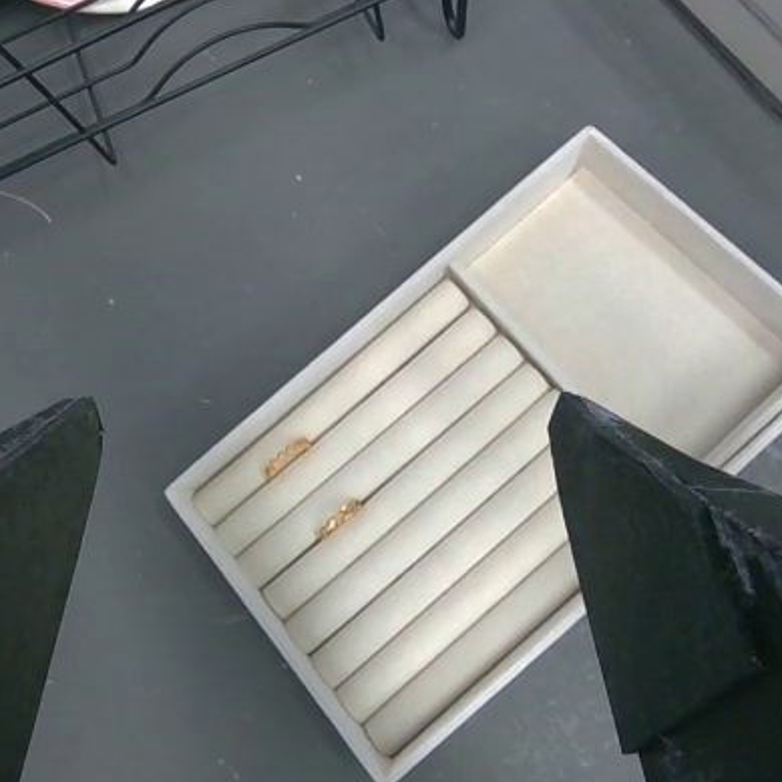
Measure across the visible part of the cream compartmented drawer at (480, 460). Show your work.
Actual span: about 22.8 cm
Edges: (274, 641), (728, 244)
Apparent span = sqrt((728 - 274)^2 + (641 - 244)^2) = 603 px
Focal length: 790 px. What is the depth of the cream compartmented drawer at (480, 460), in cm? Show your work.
Depth = focal length * actual span / apparent span = 790 * 22.8 / 603 = 29.9 cm
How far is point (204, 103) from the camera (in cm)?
39.0
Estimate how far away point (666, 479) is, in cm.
10.0
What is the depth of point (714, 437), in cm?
30.0
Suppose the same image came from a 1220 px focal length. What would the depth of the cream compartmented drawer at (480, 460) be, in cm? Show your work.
Depth = focal length * actual span / apparent span = 1220 * 22.8 / 603 = 46.1 cm
